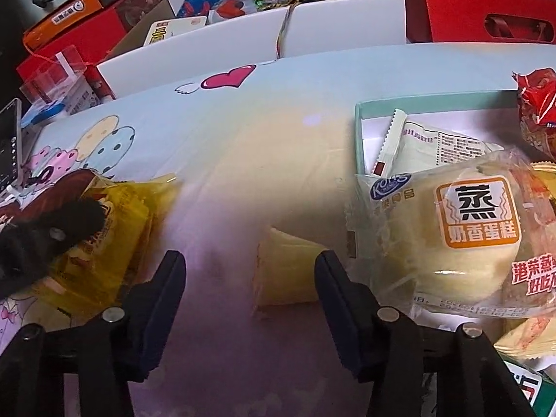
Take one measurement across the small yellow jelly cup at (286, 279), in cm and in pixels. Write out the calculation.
Physical span ≈ 3.1 cm
Edges: (281, 306), (295, 236)
Span in the image = sqrt((295 - 281)^2 + (306 - 236)^2) = 71 px
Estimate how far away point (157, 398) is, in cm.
12.1
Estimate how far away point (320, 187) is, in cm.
17.9
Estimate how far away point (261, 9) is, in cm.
42.6
